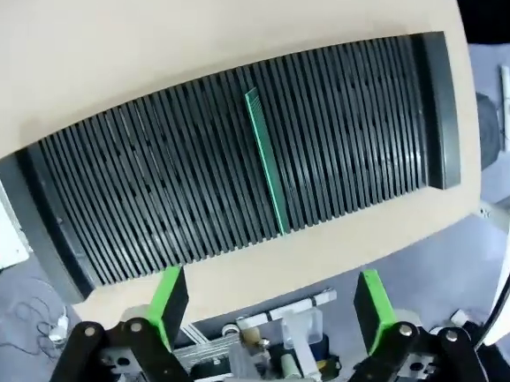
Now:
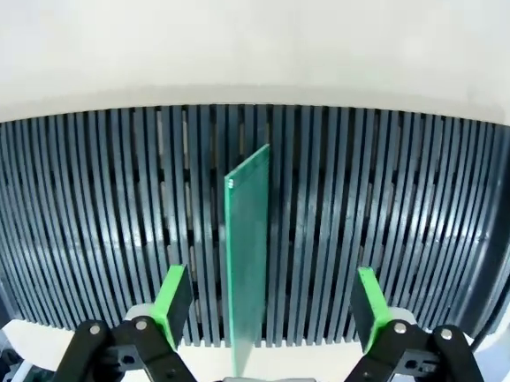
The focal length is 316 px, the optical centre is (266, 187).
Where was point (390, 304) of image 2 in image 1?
[368, 176]
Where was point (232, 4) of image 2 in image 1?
[208, 11]
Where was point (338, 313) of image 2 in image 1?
[334, 190]
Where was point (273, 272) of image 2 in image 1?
[282, 168]
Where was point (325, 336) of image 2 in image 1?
[333, 214]
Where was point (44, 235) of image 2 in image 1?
[117, 198]
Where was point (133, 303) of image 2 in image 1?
[193, 226]
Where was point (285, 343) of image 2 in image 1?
[306, 226]
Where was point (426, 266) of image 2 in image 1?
[383, 142]
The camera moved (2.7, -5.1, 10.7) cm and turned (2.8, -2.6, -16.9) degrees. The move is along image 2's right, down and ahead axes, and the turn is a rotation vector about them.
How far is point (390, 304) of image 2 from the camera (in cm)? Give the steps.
Match in image 1: (368, 176)
Lens distortion: too large to triangulate
Depth ≈ 21.9 cm
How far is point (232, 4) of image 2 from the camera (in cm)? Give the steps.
Match in image 1: (208, 11)
Lens distortion: too large to triangulate
Depth ≈ 17.2 cm
